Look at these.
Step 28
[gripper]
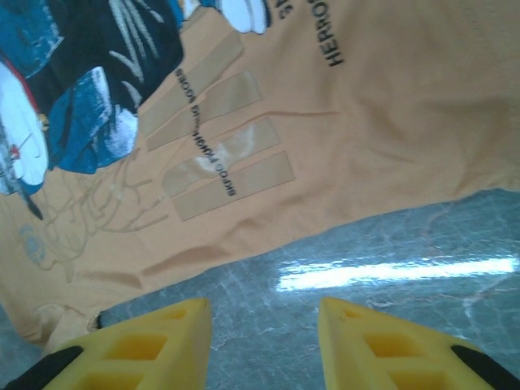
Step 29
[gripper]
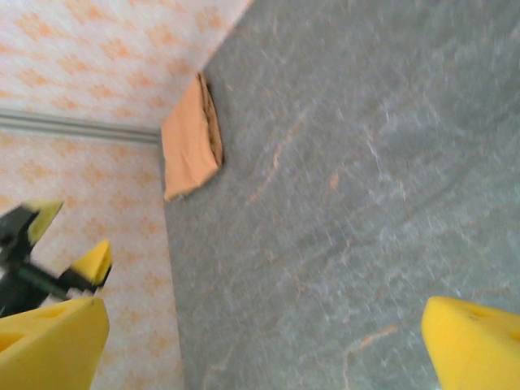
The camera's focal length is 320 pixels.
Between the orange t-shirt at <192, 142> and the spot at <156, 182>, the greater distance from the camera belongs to the spot at <156, 182>.
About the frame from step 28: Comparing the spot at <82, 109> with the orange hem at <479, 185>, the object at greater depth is the spot at <82, 109>.
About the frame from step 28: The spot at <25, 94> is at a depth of 27.9 centimeters.
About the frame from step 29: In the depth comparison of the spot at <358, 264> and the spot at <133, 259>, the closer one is the spot at <358, 264>.
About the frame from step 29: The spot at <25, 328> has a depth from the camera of 7.2 centimeters.
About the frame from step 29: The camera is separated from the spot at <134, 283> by 77.0 centimeters.
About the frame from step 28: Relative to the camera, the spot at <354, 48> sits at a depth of 14.9 centimeters.
